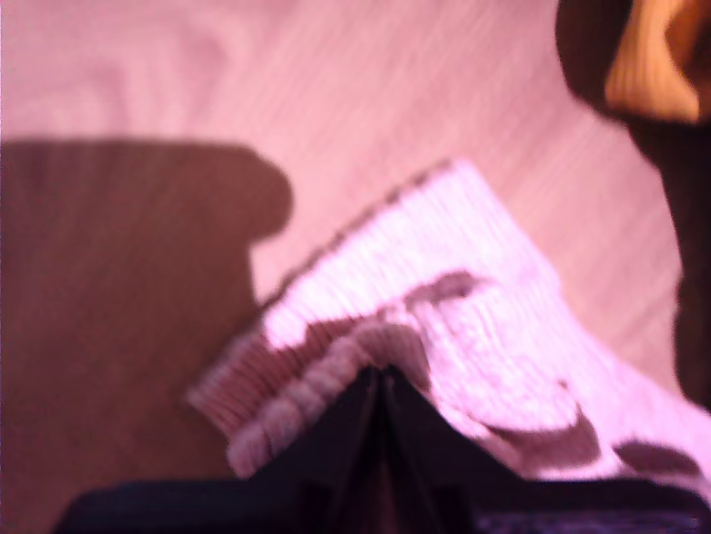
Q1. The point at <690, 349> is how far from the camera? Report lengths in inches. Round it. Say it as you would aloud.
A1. seven inches

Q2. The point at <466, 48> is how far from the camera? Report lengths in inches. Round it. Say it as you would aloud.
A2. seven inches

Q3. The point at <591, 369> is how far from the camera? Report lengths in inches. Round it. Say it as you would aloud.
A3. six inches

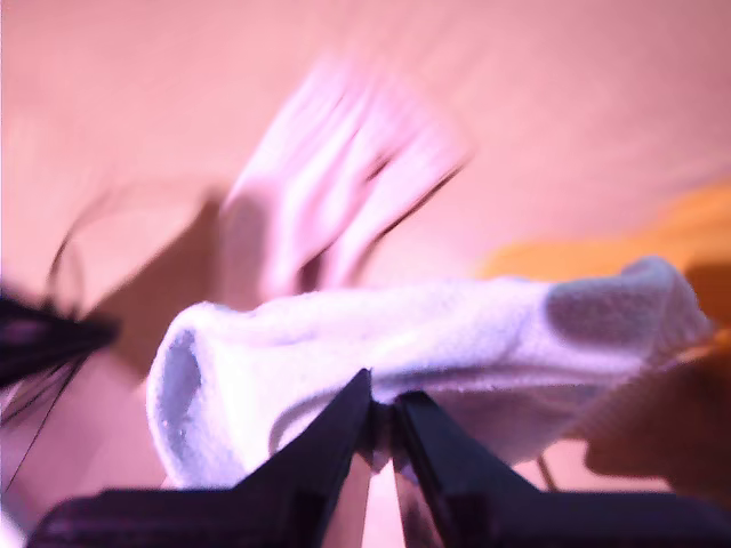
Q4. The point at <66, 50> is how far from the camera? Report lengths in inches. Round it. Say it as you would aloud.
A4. seventeen inches

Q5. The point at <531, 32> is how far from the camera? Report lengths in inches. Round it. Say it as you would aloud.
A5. twelve inches

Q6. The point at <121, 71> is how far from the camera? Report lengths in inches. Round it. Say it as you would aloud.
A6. sixteen inches

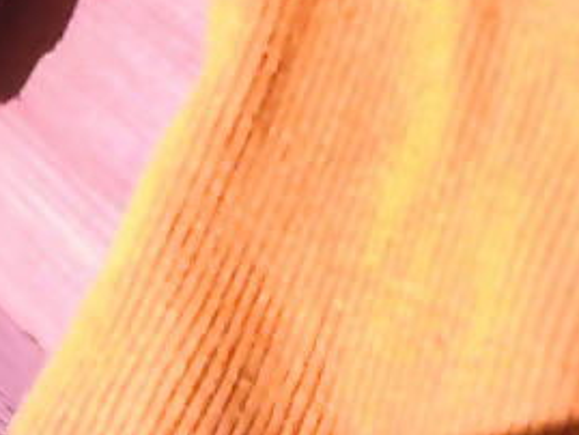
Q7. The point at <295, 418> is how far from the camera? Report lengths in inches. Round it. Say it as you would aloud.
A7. five inches

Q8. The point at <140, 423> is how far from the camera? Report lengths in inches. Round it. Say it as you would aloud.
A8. five inches

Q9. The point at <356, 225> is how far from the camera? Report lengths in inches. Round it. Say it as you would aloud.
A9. five inches

